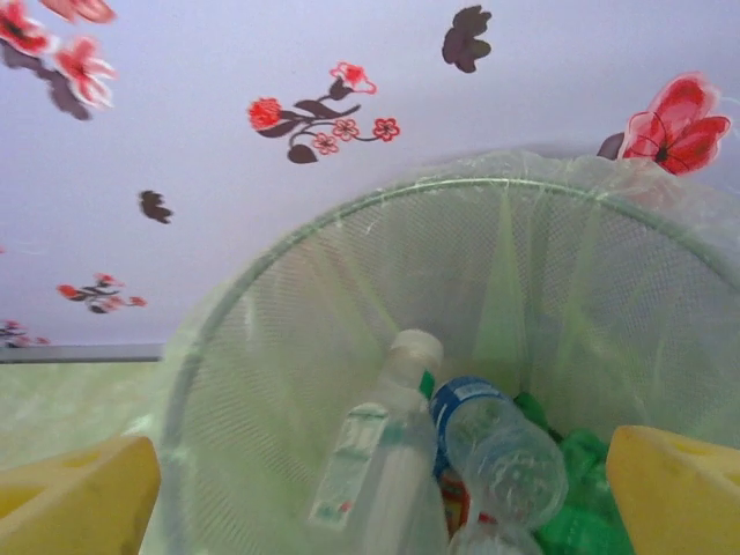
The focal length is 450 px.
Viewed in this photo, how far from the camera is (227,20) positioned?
31.0 centimetres

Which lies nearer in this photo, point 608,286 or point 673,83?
point 608,286

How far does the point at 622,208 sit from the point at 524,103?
138 mm

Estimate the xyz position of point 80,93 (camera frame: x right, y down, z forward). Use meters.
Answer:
(-0.241, -0.152, 0.366)

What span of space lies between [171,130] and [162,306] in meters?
0.274

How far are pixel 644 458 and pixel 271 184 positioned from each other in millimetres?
380

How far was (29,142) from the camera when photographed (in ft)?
1.345

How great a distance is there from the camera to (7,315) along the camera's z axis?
641 millimetres

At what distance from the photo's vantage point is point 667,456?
2.96 inches

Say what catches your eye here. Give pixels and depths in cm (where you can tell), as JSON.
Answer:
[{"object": "bin", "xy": [289, 302], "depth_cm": 27.7}, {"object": "clear white-capped bottle", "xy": [387, 463]}]

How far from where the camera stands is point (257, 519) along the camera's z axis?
20.8 centimetres

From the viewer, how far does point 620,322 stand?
0.262 m

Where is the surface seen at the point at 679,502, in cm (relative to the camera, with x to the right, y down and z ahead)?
(5.0, 3.6, 7.2)

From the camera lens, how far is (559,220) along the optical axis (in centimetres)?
25.8

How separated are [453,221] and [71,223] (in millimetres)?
428

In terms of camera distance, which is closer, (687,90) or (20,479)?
(20,479)

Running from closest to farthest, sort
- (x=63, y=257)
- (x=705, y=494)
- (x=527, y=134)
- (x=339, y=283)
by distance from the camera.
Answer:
(x=705, y=494)
(x=339, y=283)
(x=527, y=134)
(x=63, y=257)

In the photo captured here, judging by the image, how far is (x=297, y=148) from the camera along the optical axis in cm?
38.1
